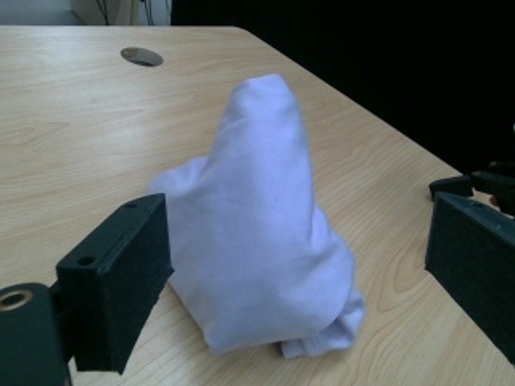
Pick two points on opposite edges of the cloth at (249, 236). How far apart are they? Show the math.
Real span ≈ 13.1 cm
Opposite edges: (214, 139), (292, 356)
Span in pixels = √((292 - 214)² + (356 - 139)²) = 231 px
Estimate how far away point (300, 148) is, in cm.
19.5
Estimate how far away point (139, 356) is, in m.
0.179
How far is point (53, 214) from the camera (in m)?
0.224
